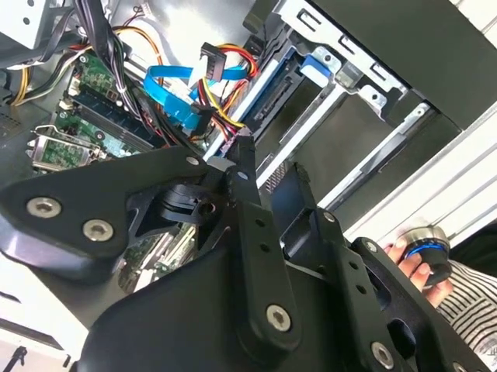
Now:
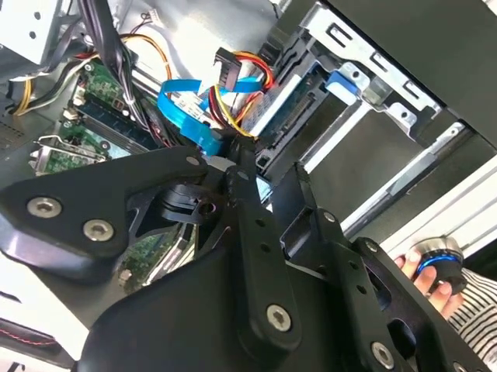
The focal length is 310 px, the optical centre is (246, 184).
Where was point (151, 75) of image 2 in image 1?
[143, 66]
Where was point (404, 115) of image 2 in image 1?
[374, 97]
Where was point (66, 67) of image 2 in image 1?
[61, 59]
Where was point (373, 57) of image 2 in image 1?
[341, 40]
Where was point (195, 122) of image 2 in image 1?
[177, 99]
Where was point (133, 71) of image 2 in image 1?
[126, 63]
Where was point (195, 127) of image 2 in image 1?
[176, 104]
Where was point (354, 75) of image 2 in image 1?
[326, 59]
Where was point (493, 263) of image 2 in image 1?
[486, 257]
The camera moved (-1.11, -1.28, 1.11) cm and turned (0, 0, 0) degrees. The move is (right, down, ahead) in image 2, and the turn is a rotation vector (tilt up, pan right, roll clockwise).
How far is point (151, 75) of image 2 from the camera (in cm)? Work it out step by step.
Match in image 1: (143, 66)
Lens distortion: small
Corrected for the turn = (143, 66) rotated by (0, 0, 0) degrees = (143, 66)
Parallax in y = 66 - 75 = -9 px, too small to triangulate
Depth by eye: about 30.9 cm
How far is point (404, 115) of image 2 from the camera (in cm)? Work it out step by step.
Match in image 1: (374, 97)
Lens distortion: small
Corrected for the turn = (374, 97) rotated by (0, 0, 0) degrees = (374, 97)
Parallax in x = 374 - 404 = -30 px
Pixels from centre = 374 - 246 = 128 px
Depth = (focal length * move right - pixels from centre * move ahead) / parallax = (310 * (-1.11) - 128 * 1.11) / (-30) = (-344.1 - 142.08) / (-30) = -486.18 / (-30) = 16.2 cm
